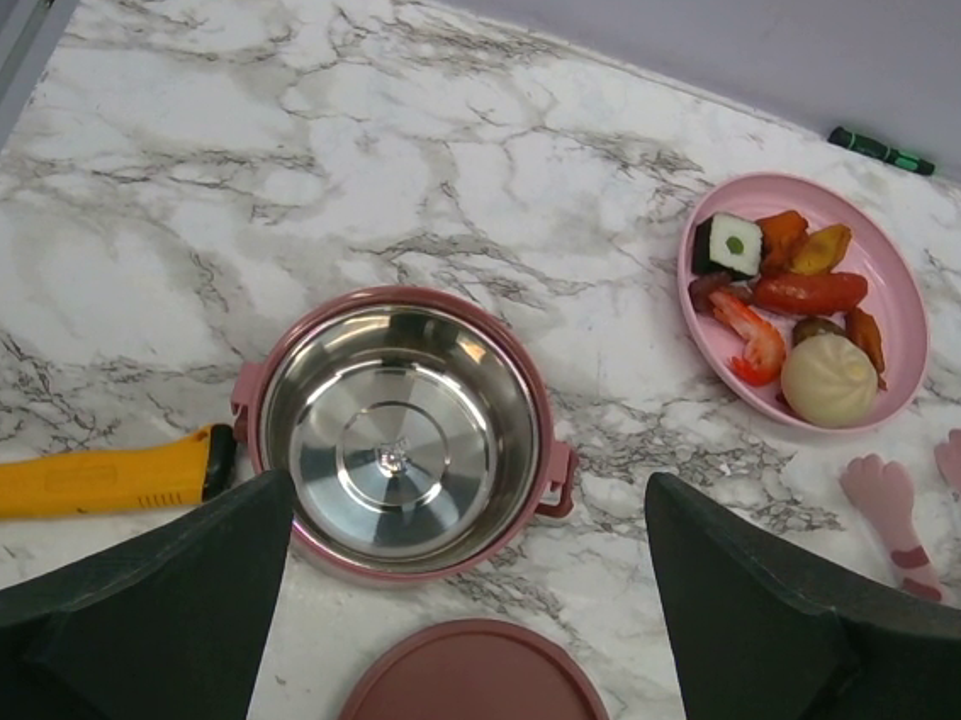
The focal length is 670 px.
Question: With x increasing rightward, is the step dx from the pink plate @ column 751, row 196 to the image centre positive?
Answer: No.

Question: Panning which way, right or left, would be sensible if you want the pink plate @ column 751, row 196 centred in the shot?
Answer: Right.

